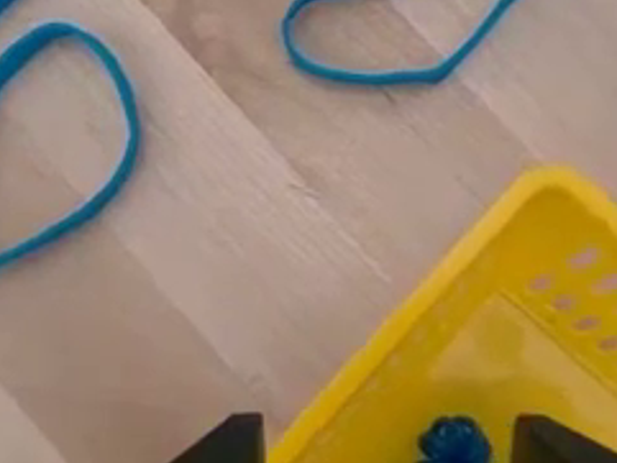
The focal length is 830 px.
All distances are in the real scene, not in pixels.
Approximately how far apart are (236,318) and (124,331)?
0.095 ft

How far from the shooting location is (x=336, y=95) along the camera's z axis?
21.7 centimetres

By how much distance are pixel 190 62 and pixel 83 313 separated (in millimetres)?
70

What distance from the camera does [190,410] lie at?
20.7cm

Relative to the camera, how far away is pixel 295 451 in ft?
0.49

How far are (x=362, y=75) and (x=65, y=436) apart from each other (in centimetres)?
11.9

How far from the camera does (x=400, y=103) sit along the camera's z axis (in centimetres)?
21.6

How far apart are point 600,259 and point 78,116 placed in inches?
5.30

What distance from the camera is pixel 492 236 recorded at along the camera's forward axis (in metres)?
0.15

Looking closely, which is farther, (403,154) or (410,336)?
(403,154)

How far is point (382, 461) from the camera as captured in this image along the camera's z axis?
0.656ft

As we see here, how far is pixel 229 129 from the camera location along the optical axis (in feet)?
0.71

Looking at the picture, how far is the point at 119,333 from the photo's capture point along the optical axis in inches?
8.29

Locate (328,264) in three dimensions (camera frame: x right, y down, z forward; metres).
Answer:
(0.005, 0.009, 0.211)

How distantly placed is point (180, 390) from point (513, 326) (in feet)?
0.28

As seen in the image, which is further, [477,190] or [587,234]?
[477,190]

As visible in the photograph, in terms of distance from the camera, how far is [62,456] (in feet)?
0.68

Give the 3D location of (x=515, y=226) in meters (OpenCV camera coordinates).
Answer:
(0.040, -0.001, 0.161)

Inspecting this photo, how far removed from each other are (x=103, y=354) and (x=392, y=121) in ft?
0.31

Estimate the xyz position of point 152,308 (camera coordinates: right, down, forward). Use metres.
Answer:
(-0.040, 0.020, 0.211)

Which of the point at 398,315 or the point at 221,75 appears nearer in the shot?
the point at 398,315
